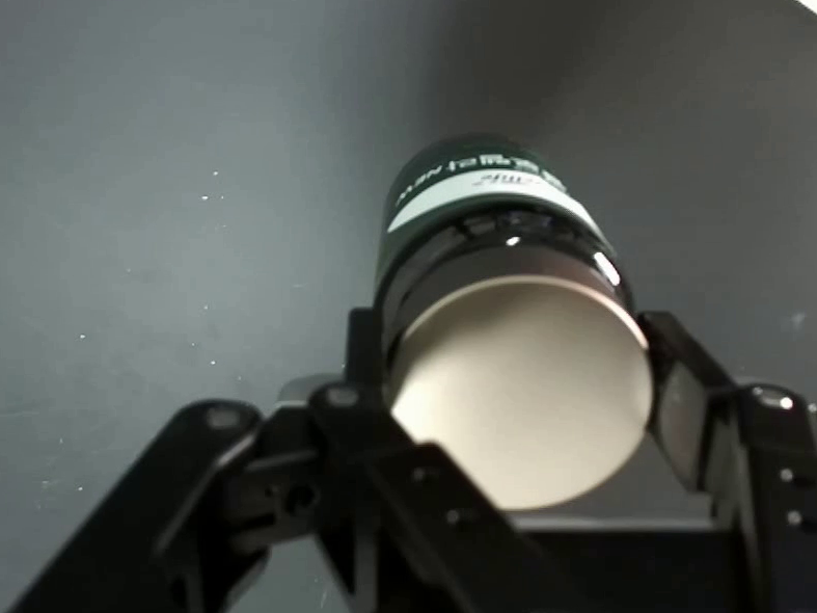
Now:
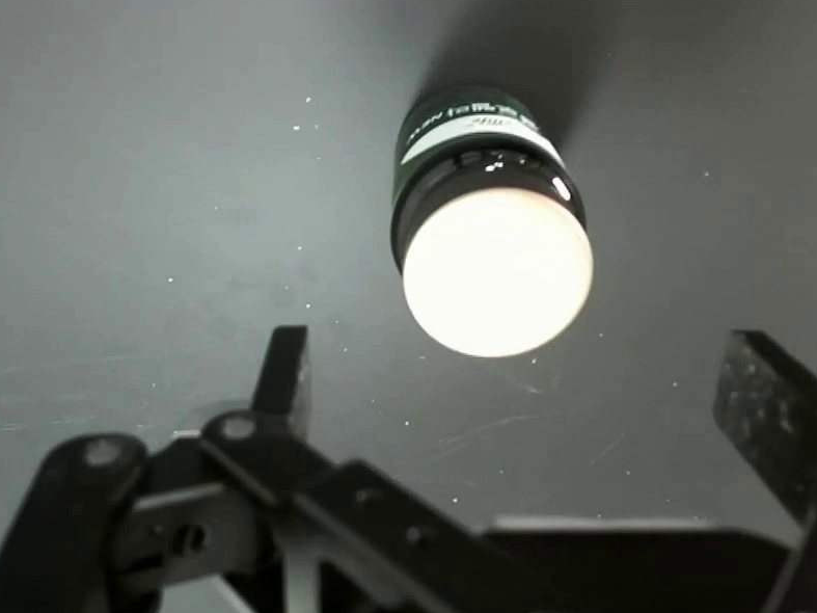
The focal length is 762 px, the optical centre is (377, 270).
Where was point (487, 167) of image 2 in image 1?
moved
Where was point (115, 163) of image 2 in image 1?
[35, 226]
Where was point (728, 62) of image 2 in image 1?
[576, 149]
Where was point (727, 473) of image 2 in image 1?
[603, 523]
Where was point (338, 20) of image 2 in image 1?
[243, 104]
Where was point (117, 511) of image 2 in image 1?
on the gripper
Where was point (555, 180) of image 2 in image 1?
moved
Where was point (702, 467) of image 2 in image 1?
[580, 517]
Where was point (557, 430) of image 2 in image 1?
hidden
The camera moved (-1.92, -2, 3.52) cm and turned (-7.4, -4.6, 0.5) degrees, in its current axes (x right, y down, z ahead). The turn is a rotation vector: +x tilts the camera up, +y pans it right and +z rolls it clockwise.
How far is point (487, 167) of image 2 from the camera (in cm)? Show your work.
Same point in image 1: it moved, so can't triangulate
Depth ≈ 21.6 cm
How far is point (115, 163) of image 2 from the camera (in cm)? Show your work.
Same point in image 1: (35, 226)
Lens distortion: small
Corrected for the turn = (35, 226) rotated by (7.4, 4.6, -0.5) degrees = (101, 132)
Disparity in y = 132 - 163 = -31 px
Pixels from centre = 132 - 270 = -138 px
Depth = (focal length * move down - pixels from centre * move ahead) / disparity = (762 * (-2) - (-138) * 3.52) / (-31) = (-1524 - (-485.76)) / (-31) = -1038.24 / (-31) = 33.5 cm
